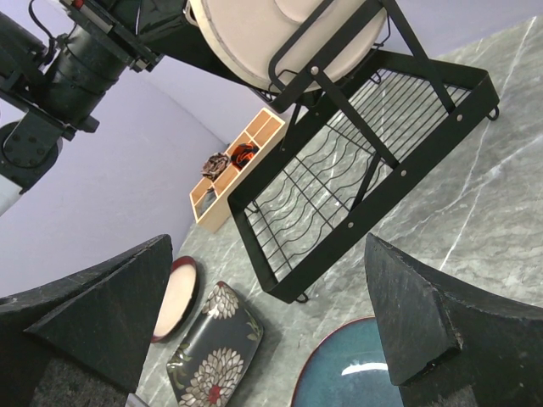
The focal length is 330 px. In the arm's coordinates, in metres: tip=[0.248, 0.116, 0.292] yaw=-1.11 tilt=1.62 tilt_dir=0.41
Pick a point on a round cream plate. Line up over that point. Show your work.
Round cream plate: pixel (243, 31)
Where the gripper would land: (489, 383)
Gap right in the image ≈ -0.012 m
Gap up in the image ≈ 0.232 m
Image right, in the arm's axes = (cos(yaw), sin(yaw)) = (cos(-1.11), sin(-1.11)) = (0.445, -0.896)
Image up, in the arm's axes = (-sin(yaw), cos(yaw)) = (0.896, 0.445)
Move = gap right × image right + gap up × image up = -0.012 × (0.445, -0.896) + 0.232 × (0.896, 0.445) = (0.203, 0.114) m
New position = tip + move = (0.248, 0.116) + (0.203, 0.114) = (0.451, 0.230) m
Distance to move = √(0.203² + 0.114²) = 0.233 m
Already lined up (within 0.02 m)? 0.233 ≥ 0.02, so no
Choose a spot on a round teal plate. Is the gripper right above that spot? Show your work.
Round teal plate: pixel (344, 373)
Where the gripper would land: (489, 383)
Gap right in the image ≈ -0.141 m
Gap up in the image ≈ 0.032 m
Image right, in the arm's axes = (cos(yaw), sin(yaw)) = (cos(-1.11), sin(-1.11)) = (0.445, -0.896)
Image up, in the arm's axes = (-sin(yaw), cos(yaw)) = (0.896, 0.445)
Move = gap right × image right + gap up × image up = -0.141 × (0.445, -0.896) + 0.032 × (0.896, 0.445) = (-0.034, 0.141) m
New position = tip + move = (0.248, 0.116) + (-0.034, 0.141) = (0.214, 0.257) m
Distance to move = √((-0.034)² + 0.141²) = 0.145 m
Lined up (within 0.02 m)? 0.145 ≥ 0.02, so no
